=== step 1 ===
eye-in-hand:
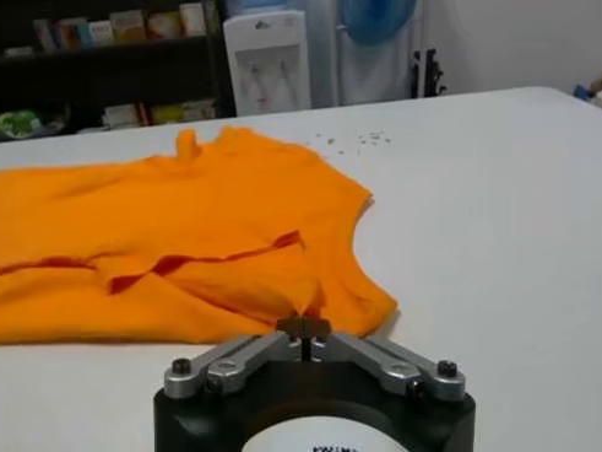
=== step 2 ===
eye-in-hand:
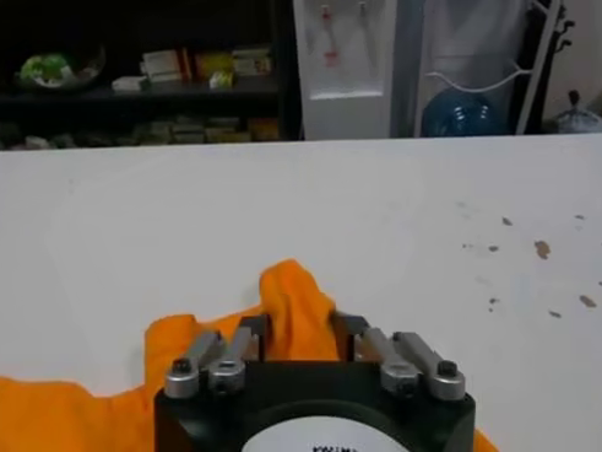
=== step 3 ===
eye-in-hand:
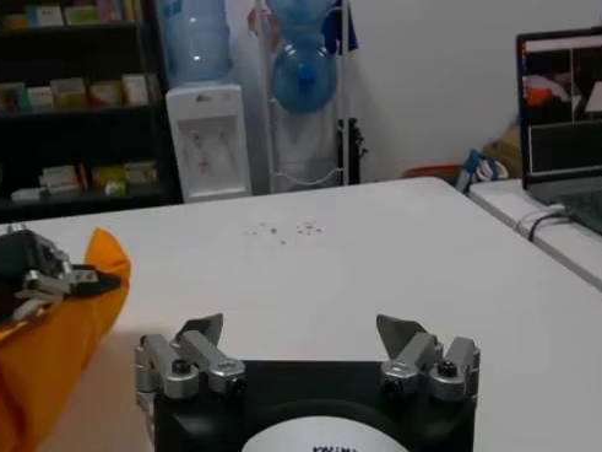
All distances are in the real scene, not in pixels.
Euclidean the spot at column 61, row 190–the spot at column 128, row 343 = 1.7 metres
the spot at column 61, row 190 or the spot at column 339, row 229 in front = The spot at column 339, row 229
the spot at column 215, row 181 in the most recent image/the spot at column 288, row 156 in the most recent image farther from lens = The spot at column 288, row 156 in the most recent image
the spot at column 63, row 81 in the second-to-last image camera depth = 1.5 metres
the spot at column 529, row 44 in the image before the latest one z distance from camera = 1.4 metres
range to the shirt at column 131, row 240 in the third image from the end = 0.3 metres
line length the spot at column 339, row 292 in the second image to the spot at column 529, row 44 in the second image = 1.5 metres
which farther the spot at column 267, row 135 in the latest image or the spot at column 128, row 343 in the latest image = The spot at column 267, row 135 in the latest image
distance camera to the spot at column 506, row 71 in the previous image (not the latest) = 1.5 metres
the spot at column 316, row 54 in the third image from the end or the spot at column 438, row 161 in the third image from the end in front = The spot at column 438, row 161 in the third image from the end
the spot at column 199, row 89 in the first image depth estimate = 1.9 metres
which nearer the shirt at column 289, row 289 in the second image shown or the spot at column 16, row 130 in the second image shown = The shirt at column 289, row 289 in the second image shown
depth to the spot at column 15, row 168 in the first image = 0.5 metres
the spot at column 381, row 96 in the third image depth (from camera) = 2.0 metres
